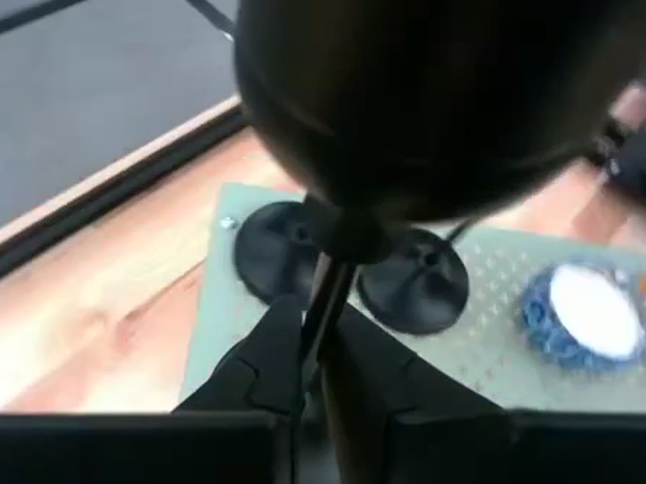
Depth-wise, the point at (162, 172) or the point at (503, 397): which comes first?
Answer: The point at (503, 397)
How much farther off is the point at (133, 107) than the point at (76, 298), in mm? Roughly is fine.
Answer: 1210 mm
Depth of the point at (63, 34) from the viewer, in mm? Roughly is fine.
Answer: 1699 mm
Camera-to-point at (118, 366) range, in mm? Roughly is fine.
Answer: 378 mm
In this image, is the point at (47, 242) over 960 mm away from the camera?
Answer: No
